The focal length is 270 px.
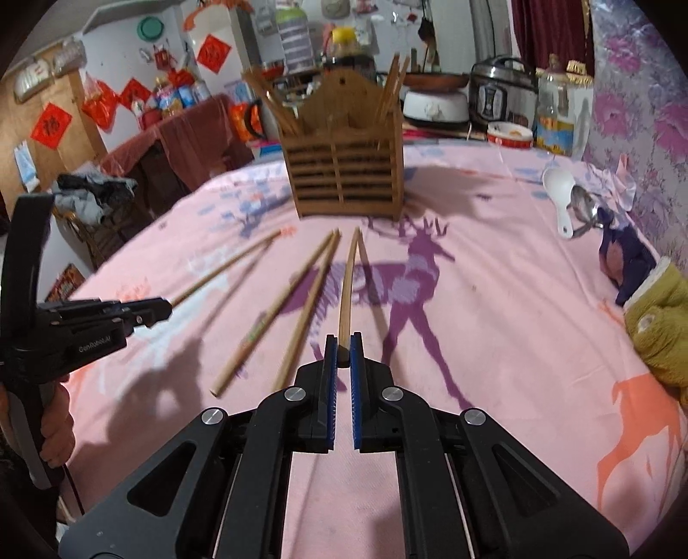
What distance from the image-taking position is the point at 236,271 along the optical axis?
28.1 centimetres

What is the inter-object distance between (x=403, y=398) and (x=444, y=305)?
0.140 metres

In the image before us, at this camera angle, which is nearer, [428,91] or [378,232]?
[378,232]

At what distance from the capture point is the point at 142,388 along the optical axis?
6.63 inches

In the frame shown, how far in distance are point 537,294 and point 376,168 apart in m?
0.218

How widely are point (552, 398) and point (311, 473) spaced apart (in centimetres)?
16.0

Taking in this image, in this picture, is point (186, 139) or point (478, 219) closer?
point (478, 219)

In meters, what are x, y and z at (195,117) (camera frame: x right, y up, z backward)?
(-1.049, 1.106, -1.405)

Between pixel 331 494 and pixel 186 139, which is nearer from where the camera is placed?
pixel 331 494

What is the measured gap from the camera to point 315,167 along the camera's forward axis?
31.1 cm

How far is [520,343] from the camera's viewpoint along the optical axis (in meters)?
0.158

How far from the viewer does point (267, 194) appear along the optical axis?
0.448m

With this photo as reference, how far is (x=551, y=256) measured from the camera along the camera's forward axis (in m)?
0.220

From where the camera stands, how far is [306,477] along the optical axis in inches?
4.64

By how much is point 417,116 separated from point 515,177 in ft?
1.544

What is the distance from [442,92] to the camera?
62.8 cm

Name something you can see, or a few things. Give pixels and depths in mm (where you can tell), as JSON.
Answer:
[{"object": "yellow-green mitten", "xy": [662, 331]}, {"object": "holder", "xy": [348, 172], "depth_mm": 304}, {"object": "white plastic spoon", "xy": [559, 194], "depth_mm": 306}]

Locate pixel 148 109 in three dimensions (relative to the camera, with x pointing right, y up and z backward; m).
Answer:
(-1.253, 1.054, -1.090)
